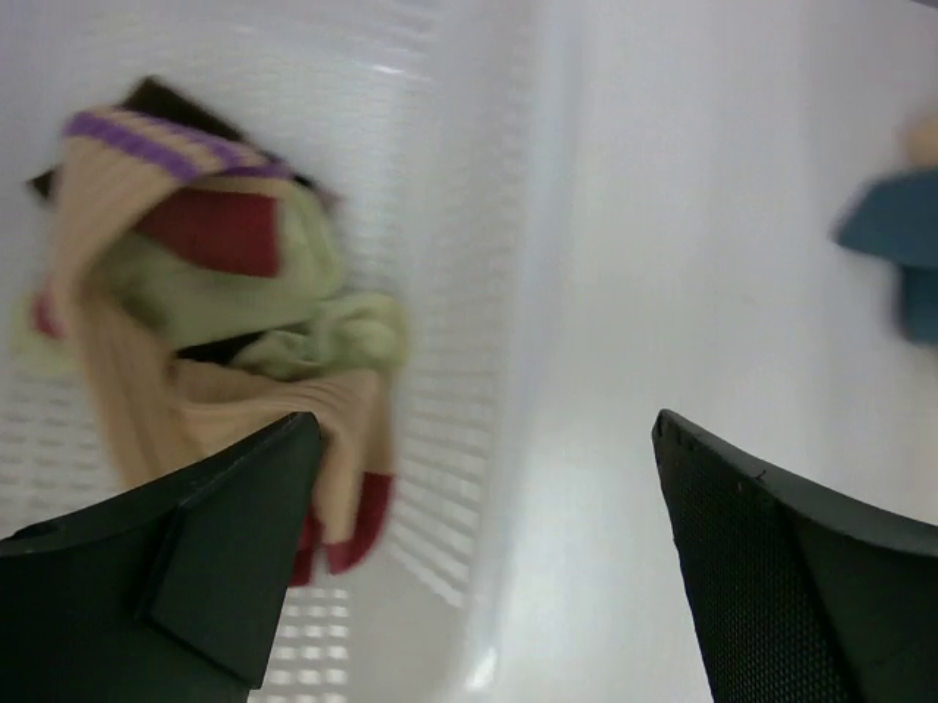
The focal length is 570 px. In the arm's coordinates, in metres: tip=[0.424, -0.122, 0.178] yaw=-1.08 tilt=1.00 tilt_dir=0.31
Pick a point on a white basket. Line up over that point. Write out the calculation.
White basket: at (418, 106)
Going straight down, the gripper lands at: (404, 418)
Gap right in the picture ≈ 0.003 m
Gap up in the picture ≈ 0.167 m
Picture right, in the arm's axes = (cos(yaw), sin(yaw)) = (cos(-1.08), sin(-1.08)) = (0.471, -0.882)
Picture up, in the arm's axes = (-sin(yaw), cos(yaw)) = (0.882, 0.471)
Move = gap right * picture right + gap up * picture up = 0.003 * (0.471, -0.882) + 0.167 * (0.882, 0.471) = (0.149, 0.076) m
Goal = tip + move = (0.424, -0.122) + (0.149, 0.076) = (0.573, -0.046) m
Distance to move = sqrt(0.149^2 + 0.076^2) = 0.167 m
Lined up before the move (within 0.02 m)? 0.167 >= 0.02, so no
